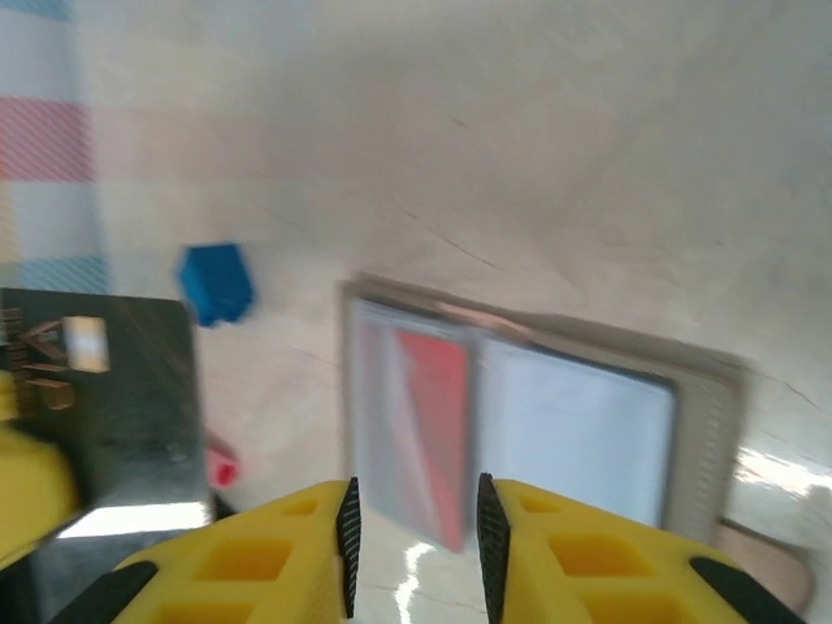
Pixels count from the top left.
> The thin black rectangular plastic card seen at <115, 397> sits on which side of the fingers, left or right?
left
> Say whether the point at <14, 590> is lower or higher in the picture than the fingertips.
lower
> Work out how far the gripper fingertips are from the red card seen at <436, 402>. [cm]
10.3
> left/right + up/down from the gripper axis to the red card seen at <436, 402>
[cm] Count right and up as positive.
0.8, -4.4
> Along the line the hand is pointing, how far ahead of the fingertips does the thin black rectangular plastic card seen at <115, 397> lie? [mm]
16
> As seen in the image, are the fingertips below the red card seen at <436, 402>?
yes
